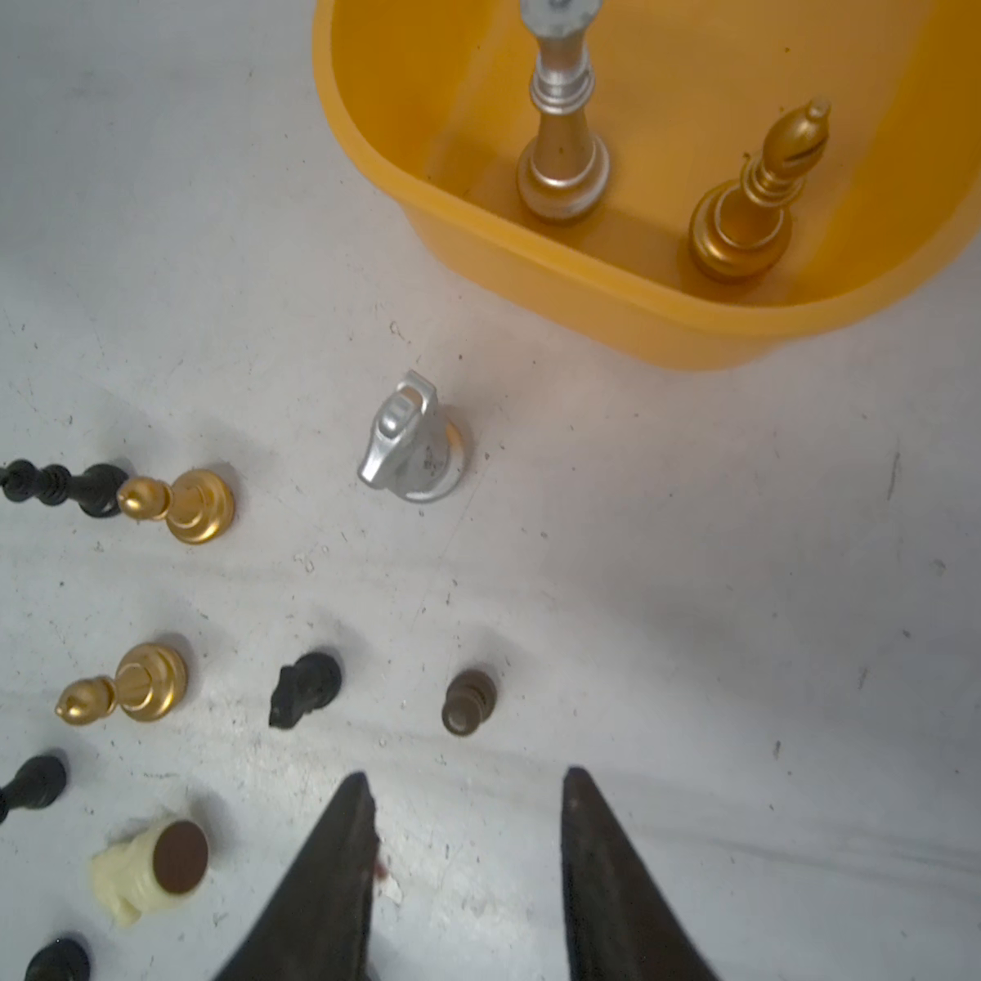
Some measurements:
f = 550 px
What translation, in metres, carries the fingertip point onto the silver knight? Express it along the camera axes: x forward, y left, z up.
[0.053, 0.014, 0.063]

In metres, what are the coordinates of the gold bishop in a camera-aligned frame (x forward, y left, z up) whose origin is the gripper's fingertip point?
[0.060, -0.081, 0.126]

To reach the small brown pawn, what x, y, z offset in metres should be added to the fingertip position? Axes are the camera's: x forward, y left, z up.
[0.062, -0.001, -0.006]

